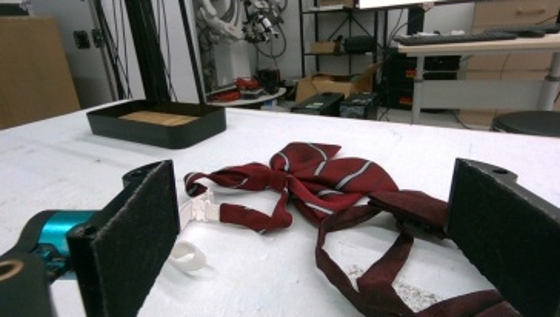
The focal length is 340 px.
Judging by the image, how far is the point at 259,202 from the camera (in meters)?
0.270

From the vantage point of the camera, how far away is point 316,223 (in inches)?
9.11

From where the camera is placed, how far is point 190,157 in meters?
0.372

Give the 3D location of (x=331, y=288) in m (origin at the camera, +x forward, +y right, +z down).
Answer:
(0.178, 0.028, 0.070)

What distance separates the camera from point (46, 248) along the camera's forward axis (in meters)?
0.066

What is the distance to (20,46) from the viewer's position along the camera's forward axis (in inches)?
65.43

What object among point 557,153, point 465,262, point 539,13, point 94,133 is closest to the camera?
point 465,262

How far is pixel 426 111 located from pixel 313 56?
1305 millimetres

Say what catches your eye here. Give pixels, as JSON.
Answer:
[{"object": "black tray", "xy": [157, 122]}, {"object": "striped bow tie", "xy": [320, 173]}, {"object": "plain bow tie", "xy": [403, 211]}]

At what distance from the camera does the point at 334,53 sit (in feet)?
10.140

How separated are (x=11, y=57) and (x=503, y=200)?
7.033 ft

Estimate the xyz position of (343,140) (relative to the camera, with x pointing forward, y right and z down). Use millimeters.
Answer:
(385, 73, -20)

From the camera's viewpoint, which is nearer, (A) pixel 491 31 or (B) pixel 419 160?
(B) pixel 419 160

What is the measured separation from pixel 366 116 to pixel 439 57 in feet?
3.552

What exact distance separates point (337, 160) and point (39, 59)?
6.581ft

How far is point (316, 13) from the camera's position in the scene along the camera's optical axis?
10.154 ft

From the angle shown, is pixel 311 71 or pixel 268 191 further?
pixel 311 71

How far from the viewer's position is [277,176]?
0.276 metres
